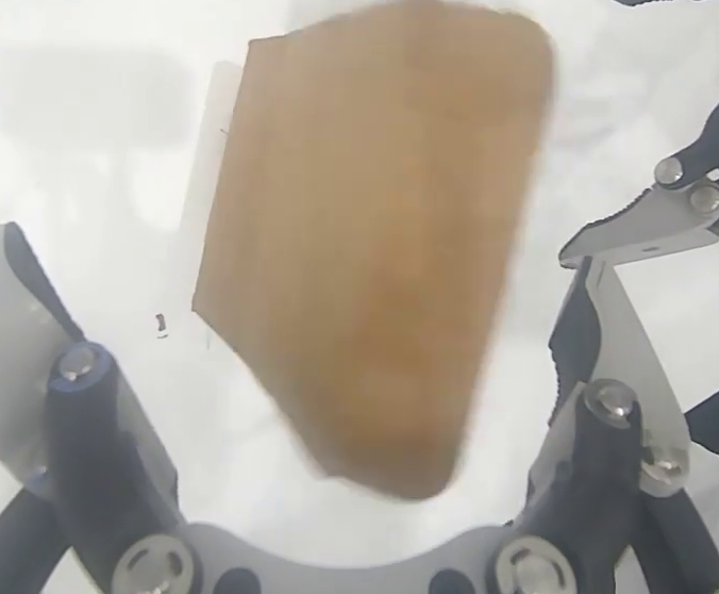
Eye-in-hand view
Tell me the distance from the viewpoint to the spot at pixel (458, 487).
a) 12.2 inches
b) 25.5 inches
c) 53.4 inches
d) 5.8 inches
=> a
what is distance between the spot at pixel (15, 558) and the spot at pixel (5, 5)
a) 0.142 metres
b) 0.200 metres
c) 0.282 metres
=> b
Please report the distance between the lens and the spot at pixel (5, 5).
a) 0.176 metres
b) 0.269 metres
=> a
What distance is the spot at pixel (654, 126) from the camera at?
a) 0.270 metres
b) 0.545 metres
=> a
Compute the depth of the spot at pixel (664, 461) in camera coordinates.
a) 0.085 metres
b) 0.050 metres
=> a
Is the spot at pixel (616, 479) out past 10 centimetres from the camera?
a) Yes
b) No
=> b
